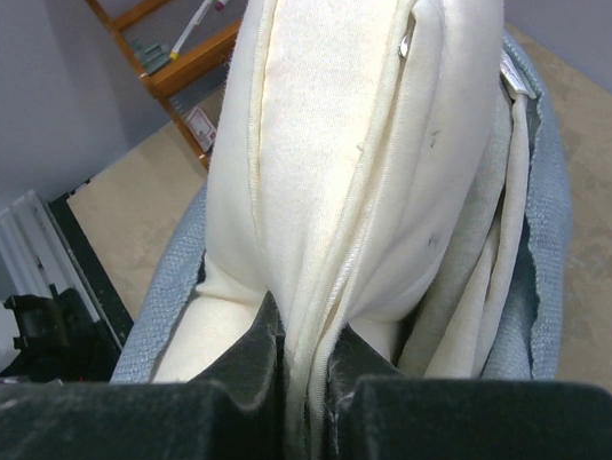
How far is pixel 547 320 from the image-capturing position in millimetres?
163

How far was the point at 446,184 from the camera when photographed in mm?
119

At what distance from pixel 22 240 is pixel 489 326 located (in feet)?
2.421

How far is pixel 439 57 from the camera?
0.343 feet

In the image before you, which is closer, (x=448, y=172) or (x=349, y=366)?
(x=349, y=366)

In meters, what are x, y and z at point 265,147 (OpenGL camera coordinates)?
(-0.010, 0.020, -0.112)

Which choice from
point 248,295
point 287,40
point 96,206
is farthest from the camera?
point 96,206

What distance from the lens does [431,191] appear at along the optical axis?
116mm

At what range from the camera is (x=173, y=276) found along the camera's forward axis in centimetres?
18.1

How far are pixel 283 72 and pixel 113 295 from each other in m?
0.605

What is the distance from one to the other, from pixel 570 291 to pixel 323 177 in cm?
52.5

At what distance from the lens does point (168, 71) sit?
1.824 feet

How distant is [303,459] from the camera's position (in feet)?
0.293

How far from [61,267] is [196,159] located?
258 mm

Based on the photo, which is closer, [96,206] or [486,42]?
[486,42]

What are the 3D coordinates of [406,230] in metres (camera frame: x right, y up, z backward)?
(0.026, 0.000, -0.115)

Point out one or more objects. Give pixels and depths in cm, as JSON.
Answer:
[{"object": "pillow", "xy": [357, 143], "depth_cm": 10.2}]

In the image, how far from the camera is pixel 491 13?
4.88 inches
